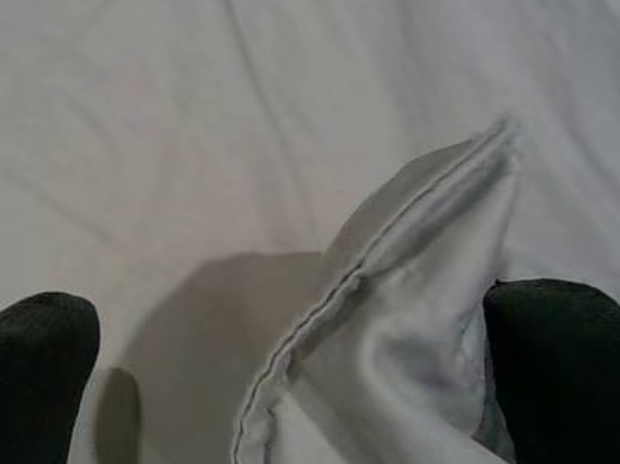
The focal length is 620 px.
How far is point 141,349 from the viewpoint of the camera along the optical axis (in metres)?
0.121

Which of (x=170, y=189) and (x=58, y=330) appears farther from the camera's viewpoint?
(x=170, y=189)

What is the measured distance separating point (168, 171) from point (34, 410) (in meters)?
0.076

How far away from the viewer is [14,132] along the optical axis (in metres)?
0.127

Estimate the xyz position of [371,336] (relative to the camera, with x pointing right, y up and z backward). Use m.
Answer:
(0.008, -0.013, -0.078)

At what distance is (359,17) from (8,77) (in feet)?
0.313

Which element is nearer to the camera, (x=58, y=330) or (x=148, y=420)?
(x=58, y=330)

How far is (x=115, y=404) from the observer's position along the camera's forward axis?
11.4 centimetres

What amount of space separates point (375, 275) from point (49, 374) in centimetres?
4.5

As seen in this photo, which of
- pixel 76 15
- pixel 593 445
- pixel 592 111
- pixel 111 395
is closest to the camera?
pixel 593 445

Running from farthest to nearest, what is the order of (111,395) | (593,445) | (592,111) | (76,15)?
(592,111)
(76,15)
(111,395)
(593,445)

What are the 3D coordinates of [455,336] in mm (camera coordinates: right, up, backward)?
(20, -14, -85)

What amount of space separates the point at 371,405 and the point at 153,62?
0.344ft

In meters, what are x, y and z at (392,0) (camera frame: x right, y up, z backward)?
(0.023, 0.066, -0.183)

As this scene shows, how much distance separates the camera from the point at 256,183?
0.478 feet

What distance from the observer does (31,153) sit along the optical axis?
127 mm

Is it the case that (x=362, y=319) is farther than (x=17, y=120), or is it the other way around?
(x=17, y=120)

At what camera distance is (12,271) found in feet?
0.378

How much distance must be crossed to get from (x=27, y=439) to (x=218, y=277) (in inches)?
2.63

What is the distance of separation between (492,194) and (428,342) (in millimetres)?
24

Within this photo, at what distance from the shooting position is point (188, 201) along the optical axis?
0.451 ft

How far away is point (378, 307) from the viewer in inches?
3.14

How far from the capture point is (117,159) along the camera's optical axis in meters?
0.134
